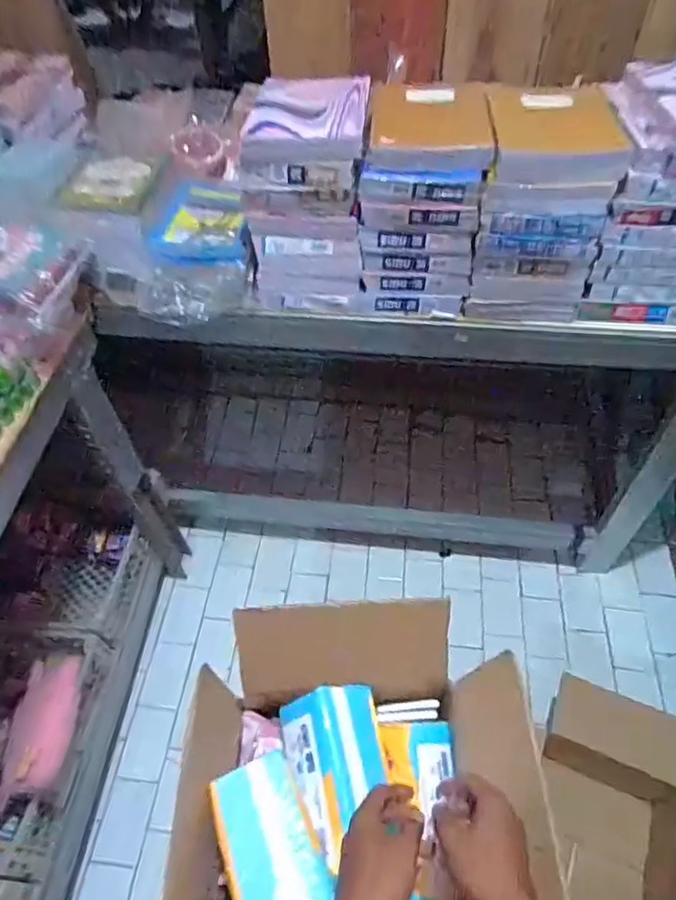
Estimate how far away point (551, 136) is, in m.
0.778
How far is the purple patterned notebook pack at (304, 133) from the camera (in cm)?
85.3
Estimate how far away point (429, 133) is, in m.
0.811
